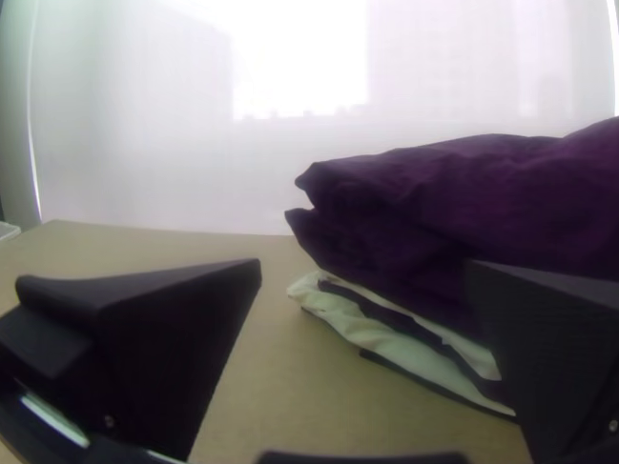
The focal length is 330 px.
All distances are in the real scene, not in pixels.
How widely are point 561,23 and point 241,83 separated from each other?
727 mm

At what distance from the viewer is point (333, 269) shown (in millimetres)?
291

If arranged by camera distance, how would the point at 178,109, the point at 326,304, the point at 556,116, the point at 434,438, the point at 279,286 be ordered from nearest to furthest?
the point at 434,438 → the point at 326,304 → the point at 279,286 → the point at 556,116 → the point at 178,109

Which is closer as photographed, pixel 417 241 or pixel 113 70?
pixel 417 241

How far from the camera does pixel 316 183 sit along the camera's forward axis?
0.293 metres

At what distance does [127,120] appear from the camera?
745 millimetres

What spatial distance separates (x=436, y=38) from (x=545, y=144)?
43.4 cm

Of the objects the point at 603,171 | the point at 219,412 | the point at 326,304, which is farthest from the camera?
the point at 326,304

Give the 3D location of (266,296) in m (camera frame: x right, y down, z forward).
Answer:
(-0.054, 0.080, 0.397)

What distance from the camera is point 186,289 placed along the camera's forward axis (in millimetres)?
70

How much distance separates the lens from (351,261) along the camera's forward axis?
272 millimetres

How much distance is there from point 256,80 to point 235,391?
600 mm

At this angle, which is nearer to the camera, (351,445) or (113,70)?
(351,445)

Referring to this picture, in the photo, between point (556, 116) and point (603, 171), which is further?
point (556, 116)

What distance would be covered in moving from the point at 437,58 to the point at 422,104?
10.1 centimetres

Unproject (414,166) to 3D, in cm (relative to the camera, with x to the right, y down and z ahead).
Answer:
(8.2, -5.1, 24.4)

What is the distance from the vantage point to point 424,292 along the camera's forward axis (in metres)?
0.209

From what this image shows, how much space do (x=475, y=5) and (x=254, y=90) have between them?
0.505 m

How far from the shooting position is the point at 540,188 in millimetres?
165

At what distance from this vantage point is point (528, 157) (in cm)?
20.8

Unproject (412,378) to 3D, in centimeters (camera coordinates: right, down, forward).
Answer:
(7.9, 12.4, 24.2)

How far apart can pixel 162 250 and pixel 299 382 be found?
0.399m

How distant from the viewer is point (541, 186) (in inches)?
6.49
